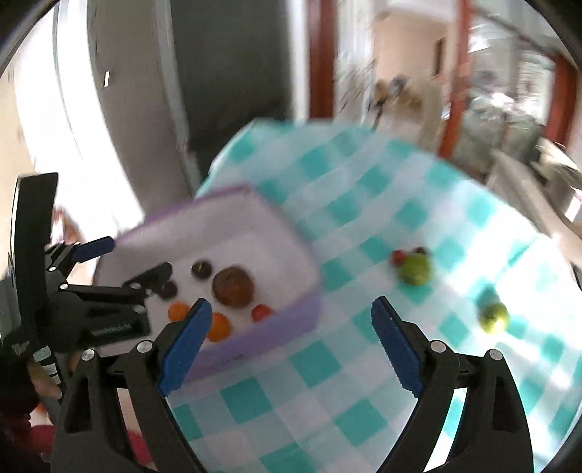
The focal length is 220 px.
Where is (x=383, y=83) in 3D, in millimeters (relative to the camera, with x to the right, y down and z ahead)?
(1929, -3362, 3601)

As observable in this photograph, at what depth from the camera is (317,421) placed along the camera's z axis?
8.77 inches

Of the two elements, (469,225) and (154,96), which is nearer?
(469,225)

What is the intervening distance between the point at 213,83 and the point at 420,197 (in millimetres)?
676

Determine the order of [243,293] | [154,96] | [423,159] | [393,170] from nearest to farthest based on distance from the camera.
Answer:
[243,293], [423,159], [393,170], [154,96]

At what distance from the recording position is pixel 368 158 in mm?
465

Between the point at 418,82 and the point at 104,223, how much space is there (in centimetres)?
538.1

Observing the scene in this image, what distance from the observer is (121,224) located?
116.3 centimetres

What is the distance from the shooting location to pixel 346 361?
0.922ft

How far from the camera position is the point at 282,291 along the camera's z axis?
14.21 inches

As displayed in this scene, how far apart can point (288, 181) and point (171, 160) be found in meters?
0.495

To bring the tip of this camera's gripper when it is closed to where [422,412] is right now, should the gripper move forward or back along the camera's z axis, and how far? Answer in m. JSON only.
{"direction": "back", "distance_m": 0.089}

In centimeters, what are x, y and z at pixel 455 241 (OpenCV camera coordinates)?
(31.6, -0.1, 35.0)

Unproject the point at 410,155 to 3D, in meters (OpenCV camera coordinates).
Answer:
(0.247, -0.182, 0.399)

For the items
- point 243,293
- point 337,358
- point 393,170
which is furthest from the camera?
point 393,170

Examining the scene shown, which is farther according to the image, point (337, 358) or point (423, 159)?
point (423, 159)

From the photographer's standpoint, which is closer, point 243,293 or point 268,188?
point 243,293

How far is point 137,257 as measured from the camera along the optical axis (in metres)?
0.367

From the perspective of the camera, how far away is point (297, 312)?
253mm

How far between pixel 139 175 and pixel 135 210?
1.135ft

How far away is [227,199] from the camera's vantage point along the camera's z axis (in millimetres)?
399

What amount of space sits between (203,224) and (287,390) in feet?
1.065

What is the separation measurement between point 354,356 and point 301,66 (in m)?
1.218

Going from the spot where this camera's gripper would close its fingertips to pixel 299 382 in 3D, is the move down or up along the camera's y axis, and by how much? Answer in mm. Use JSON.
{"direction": "down", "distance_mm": 155}

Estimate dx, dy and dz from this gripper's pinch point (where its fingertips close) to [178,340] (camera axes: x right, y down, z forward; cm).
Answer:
(-4.5, 0.2, -5.7)

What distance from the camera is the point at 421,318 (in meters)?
0.317

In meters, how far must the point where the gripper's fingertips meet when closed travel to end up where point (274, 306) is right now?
0.223
